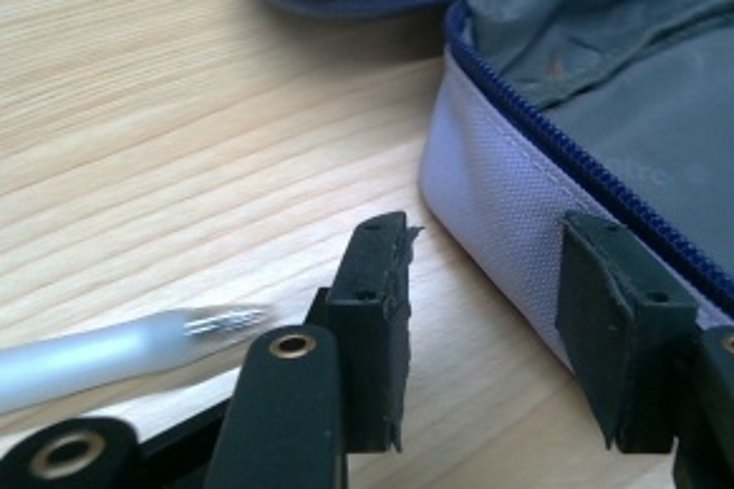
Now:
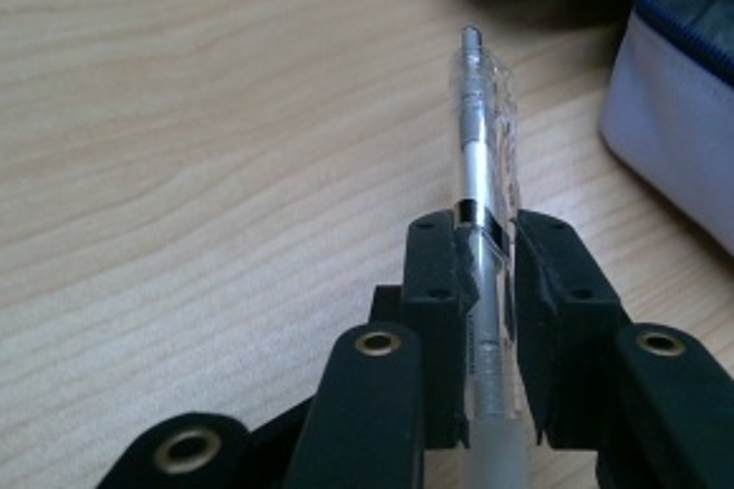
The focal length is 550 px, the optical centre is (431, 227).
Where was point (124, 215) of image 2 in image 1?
out of view
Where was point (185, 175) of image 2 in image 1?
out of view
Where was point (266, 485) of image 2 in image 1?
on the gripper
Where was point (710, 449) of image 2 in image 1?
on the gripper
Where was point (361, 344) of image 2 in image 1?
on the gripper
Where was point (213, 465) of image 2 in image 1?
on the gripper
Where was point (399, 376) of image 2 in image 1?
on the gripper
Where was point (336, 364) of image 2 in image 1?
on the gripper
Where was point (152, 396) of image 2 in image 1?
out of view
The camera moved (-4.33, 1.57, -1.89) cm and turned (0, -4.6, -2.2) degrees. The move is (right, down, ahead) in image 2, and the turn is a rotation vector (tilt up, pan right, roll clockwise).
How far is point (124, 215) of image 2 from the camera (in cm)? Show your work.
Match in image 1: out of view, so can't triangulate
Depth ≈ 14.3 cm
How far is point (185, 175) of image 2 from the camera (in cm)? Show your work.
Match in image 1: out of view, so can't triangulate
Depth ≈ 15.1 cm
